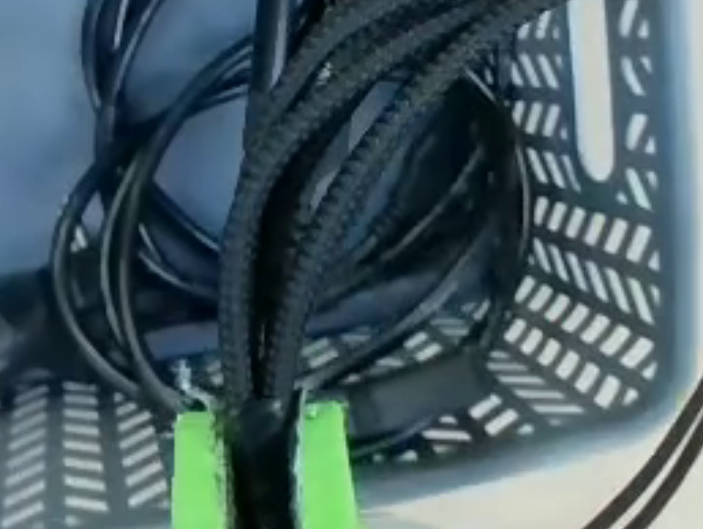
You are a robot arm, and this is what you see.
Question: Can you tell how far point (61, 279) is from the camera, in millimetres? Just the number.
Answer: 309

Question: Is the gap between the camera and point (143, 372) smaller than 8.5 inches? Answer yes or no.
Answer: no

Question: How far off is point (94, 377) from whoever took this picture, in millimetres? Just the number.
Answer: 332

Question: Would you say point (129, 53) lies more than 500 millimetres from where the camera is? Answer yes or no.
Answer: no

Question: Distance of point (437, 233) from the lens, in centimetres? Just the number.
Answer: 36.7

